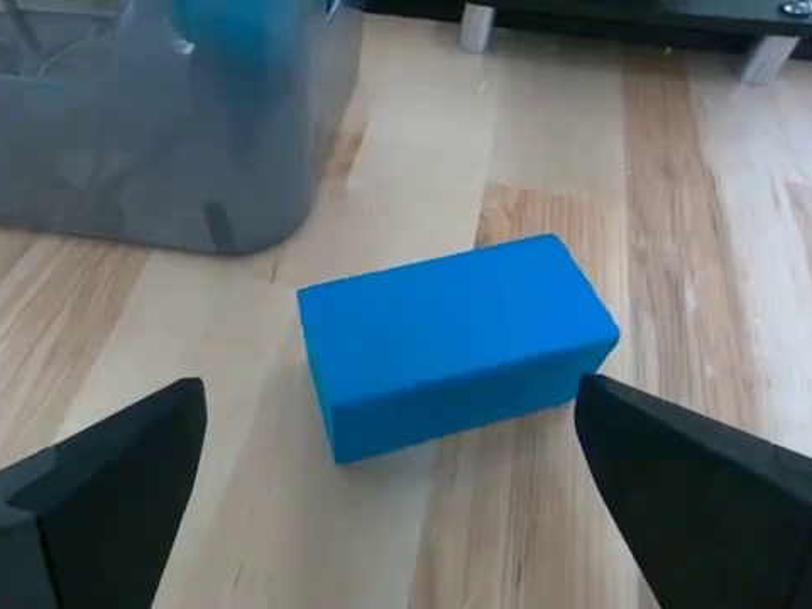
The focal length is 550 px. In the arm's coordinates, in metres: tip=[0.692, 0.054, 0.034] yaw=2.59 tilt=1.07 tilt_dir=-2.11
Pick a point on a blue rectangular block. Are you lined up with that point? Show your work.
Blue rectangular block: at (452, 339)
Spot straight below the gripper: (396, 400)
Gap right in the picture ~ 0.011 m
Gap up in the picture ~ 0.009 m
Picture right, in the arm's axes = (cos(yaw), sin(yaw)) = (cos(2.59), sin(2.59)) = (-0.852, 0.524)
Picture up, in the arm's axes = (-sin(yaw), cos(yaw)) = (-0.524, -0.852)
Move = gap right * picture right + gap up * picture up = 0.011 * (-0.852, 0.524) + 0.009 * (-0.524, -0.852) = (-0.014, -0.002) m
Target = tip + move = (0.692, 0.054) + (-0.014, -0.002) = (0.678, 0.052) m
Distance to move = sqrt((-0.014)**2 + (-0.002)**2) = 0.014 m
Lined up (within 0.02 m)? 0.014 < 0.02, so yes
